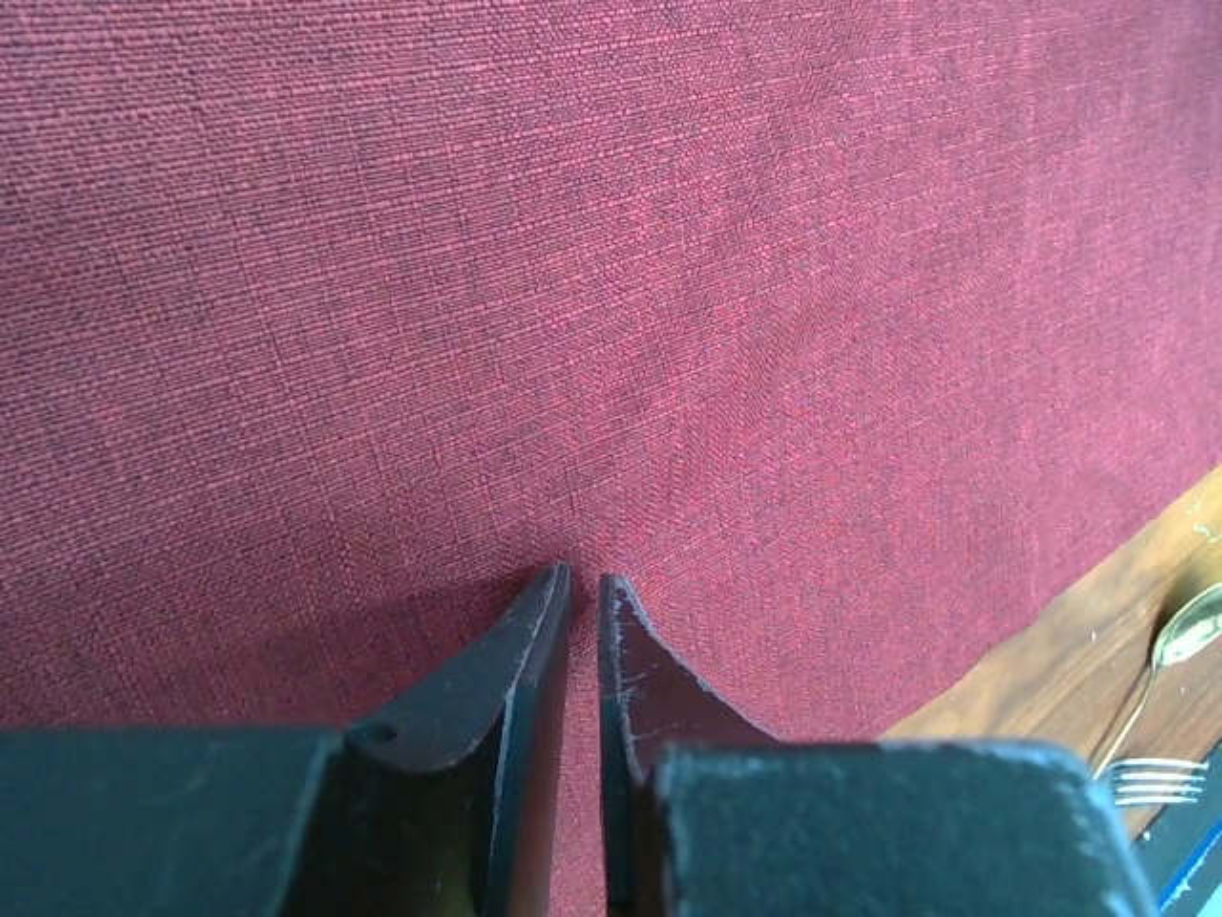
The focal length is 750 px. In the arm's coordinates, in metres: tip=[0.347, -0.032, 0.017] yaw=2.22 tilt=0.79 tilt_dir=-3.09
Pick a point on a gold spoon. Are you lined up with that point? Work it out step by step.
Gold spoon: at (1194, 625)
Where the gripper would land if it went straight down: (582, 587)
Gap right in the image ~ 0.310 m
Gap up in the image ~ -0.082 m
Image right, in the arm's axes = (cos(yaw), sin(yaw)) = (cos(2.22), sin(2.22)) = (-0.605, 0.797)
Image up, in the arm's axes = (-sin(yaw), cos(yaw)) = (-0.797, -0.605)
Move = gap right * image right + gap up * image up = 0.310 * (-0.605, 0.797) + (-0.082) * (-0.797, -0.605) = (-0.122, 0.297) m
Goal = tip + move = (0.347, -0.032) + (-0.122, 0.297) = (0.225, 0.265) m
Length of the move = sqrt((-0.122)**2 + 0.297**2) = 0.321 m
Lined up (within 0.02 m)? 0.321 >= 0.02, so no
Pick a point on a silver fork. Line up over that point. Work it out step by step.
Silver fork: at (1138, 782)
Where the gripper would land if it went straight down: (582, 587)
Gap right in the image ~ -0.031 m (measured parallel to the ground, though from here the point appears right of the landing spot)
Gap up in the image ~ 0.036 m (measured parallel to the ground, though from here the point appears below the landing spot)
Image right, in the arm's axes = (cos(yaw), sin(yaw)) = (cos(2.22), sin(2.22)) = (-0.605, 0.797)
Image up, in the arm's axes = (-sin(yaw), cos(yaw)) = (-0.797, -0.605)
Move = gap right * image right + gap up * image up = -0.031 * (-0.605, 0.797) + 0.036 * (-0.797, -0.605) = (-0.010, -0.046) m
Goal = tip + move = (0.347, -0.032) + (-0.010, -0.046) = (0.337, -0.078) m
Length of the move = sqrt((-0.010)**2 + (-0.046)**2) = 0.047 m
Lined up before moving (within 0.02 m)? 0.047 >= 0.02, so no
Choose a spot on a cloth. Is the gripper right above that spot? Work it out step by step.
Cloth: at (804, 316)
Where the gripper would land if it went straight down: (582, 587)
Gap right in the image ~ 0.058 m
Gap up in the image ~ 0.053 m
Image right, in the arm's axes = (cos(yaw), sin(yaw)) = (cos(2.22), sin(2.22)) = (-0.605, 0.797)
Image up, in the arm's axes = (-sin(yaw), cos(yaw)) = (-0.797, -0.605)
Move = gap right * image right + gap up * image up = 0.058 * (-0.605, 0.797) + 0.053 * (-0.797, -0.605) = (-0.077, 0.014) m
Goal = tip + move = (0.347, -0.032) + (-0.077, 0.014) = (0.270, -0.018) m
Length of the move = sqrt((-0.077)**2 + 0.014**2) = 0.078 m
Lined up (within 0.02 m)? 0.078 >= 0.02, so no
